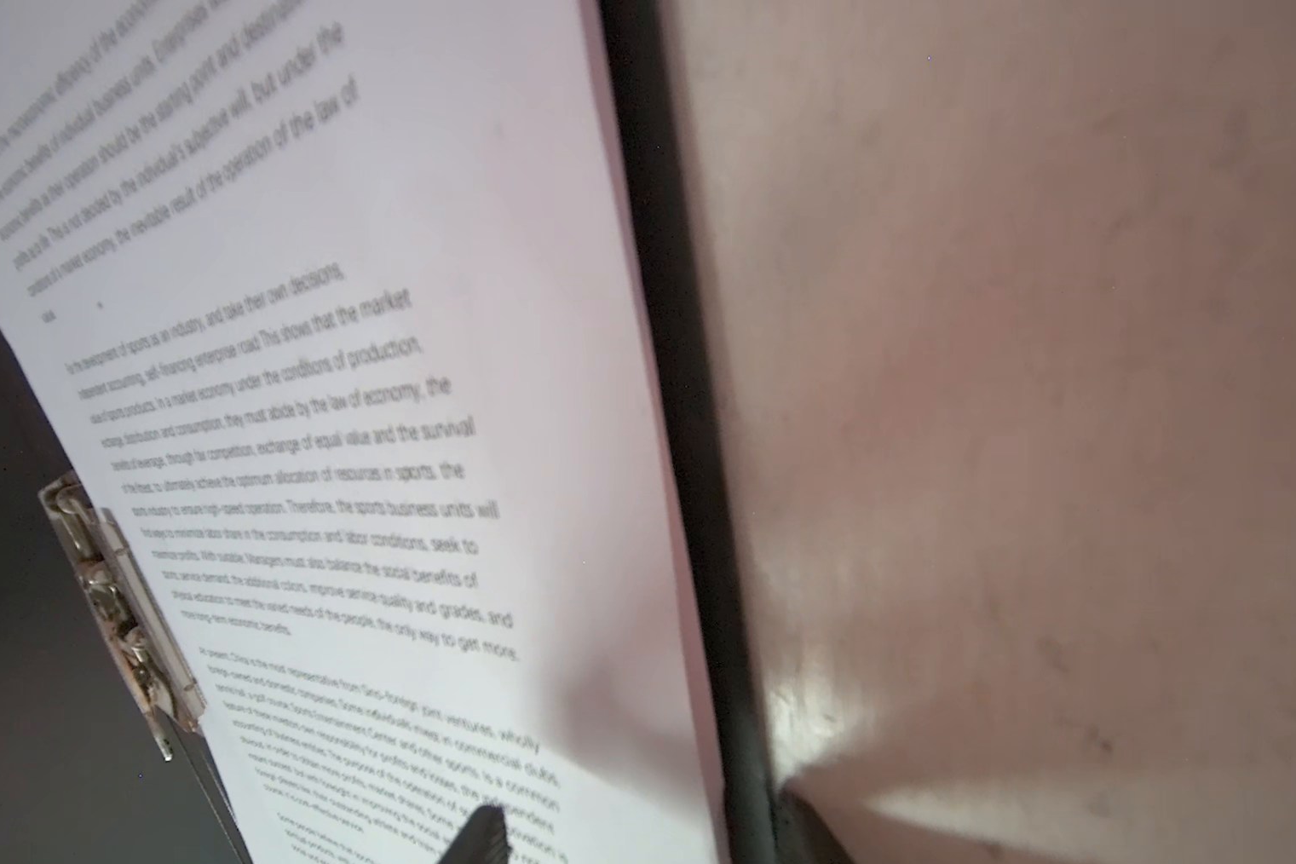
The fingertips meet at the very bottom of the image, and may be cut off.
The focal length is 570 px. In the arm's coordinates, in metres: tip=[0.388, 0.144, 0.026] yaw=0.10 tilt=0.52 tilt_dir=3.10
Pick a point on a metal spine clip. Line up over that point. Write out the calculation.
Metal spine clip: at (119, 601)
Spot straight below the gripper: (655, 789)
Offset right in the image ≈ -0.195 m
Offset up in the image ≈ -0.018 m (measured in the arm's xy plane; from this camera angle, the point appears above the landing spot)
Image right, in the arm's axes = (cos(yaw), sin(yaw)) = (cos(0.10), sin(0.10)) = (0.995, 0.100)
Image up, in the arm's axes = (-sin(yaw), cos(yaw)) = (-0.100, 0.995)
Move = offset right × image right + offset up × image up = -0.195 × (0.995, 0.100) + (-0.018) × (-0.100, 0.995) = (-0.192, -0.037) m
Goal = tip + move = (0.388, 0.144) + (-0.192, -0.037) = (0.196, 0.107) m
Length of the move = √((-0.192)² + (-0.037)²) = 0.196 m
Lined up to begin with (within 0.02 m)? 0.196 ≥ 0.02, so no
